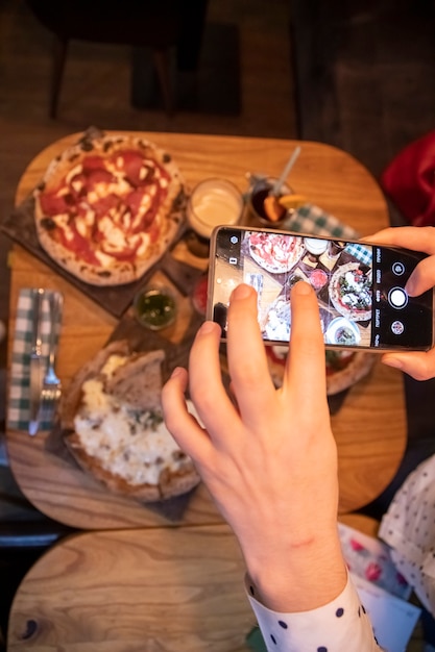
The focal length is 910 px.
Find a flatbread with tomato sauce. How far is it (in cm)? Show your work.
Pixel: (109, 208)
Endpoints: (57, 262), (165, 151)
Apparent span = √((165 - 57)² + (262 - 151)²) = 155 px
Physical span ≈ 24.5 cm
Depth = focal length × physical span / apparent span = 910 × 24.5 / 155 = 143.8 cm
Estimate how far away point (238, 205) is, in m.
1.42
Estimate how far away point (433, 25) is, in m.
1.90
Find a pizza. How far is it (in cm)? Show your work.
Pixel: (124, 426)
Endpoints: (95, 357), (158, 499)
Apparent span = √((158 - 95)² + (499 - 357)²) = 155 px
Physical span ≈ 22.8 cm
Depth = focal length × physical span / apparent span = 910 × 22.8 / 155 = 133.9 cm
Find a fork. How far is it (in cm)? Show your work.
Pixel: (50, 373)
Endpoints: (49, 410), (56, 292)
Apparent span = √((56 - 49)² + (410 - 292)²) = 118 px
Physical span ≈ 17.7 cm
Depth = focal length × physical span / apparent span = 910 × 17.7 / 118 = 136.5 cm
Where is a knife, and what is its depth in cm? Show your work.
Pixel: (35, 361)
Endpoints: (32, 435), (38, 287)
Apparent span = √((38 - 32)² + (435 - 287)²) = 148 px
Physical span ≈ 22.0 cm
Depth = focal length × physical span / apparent span = 910 × 22.0 / 148 = 135.3 cm
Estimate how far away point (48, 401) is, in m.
1.33
